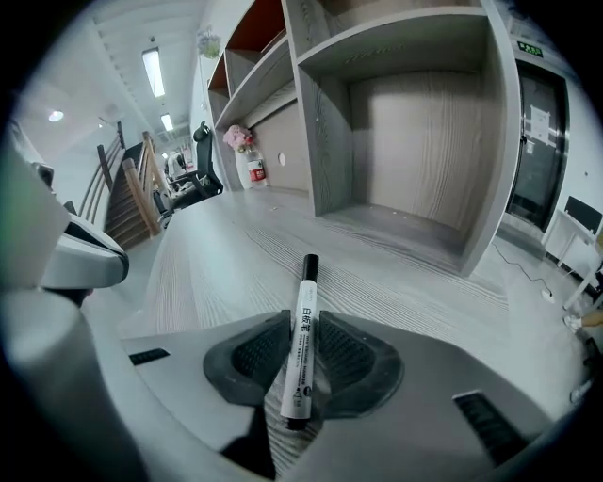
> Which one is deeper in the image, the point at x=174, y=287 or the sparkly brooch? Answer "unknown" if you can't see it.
unknown
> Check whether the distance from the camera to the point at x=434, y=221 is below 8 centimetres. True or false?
false
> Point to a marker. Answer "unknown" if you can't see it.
x=302, y=341
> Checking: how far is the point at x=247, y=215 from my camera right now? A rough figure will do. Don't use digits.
thirty-three centimetres
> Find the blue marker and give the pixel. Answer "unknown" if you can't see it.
unknown
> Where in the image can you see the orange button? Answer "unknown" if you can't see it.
unknown
